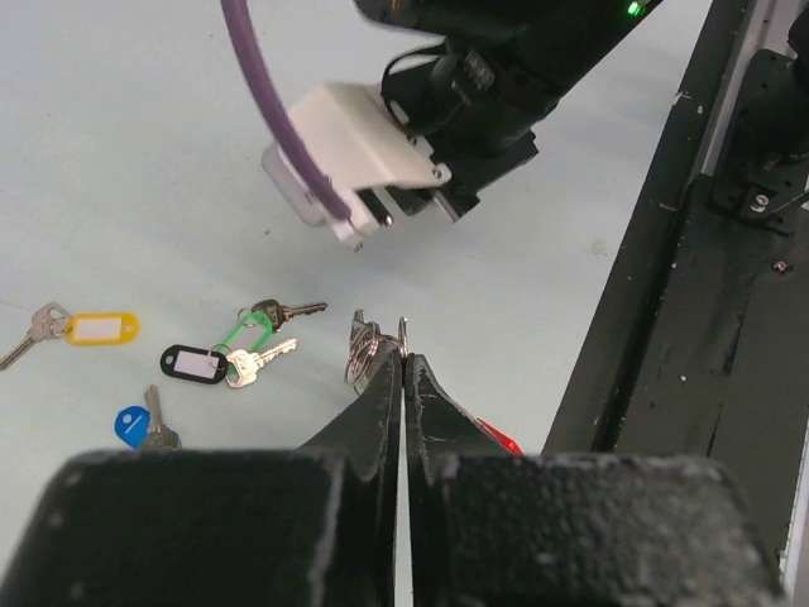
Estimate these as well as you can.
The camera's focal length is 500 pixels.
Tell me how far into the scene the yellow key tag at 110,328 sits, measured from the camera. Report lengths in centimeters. 33.4 centimeters.
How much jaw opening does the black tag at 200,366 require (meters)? 0.021 meters.
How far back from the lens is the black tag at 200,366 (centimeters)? 32.7 centimeters.
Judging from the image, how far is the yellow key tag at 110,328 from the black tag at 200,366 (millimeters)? 70 millimeters.
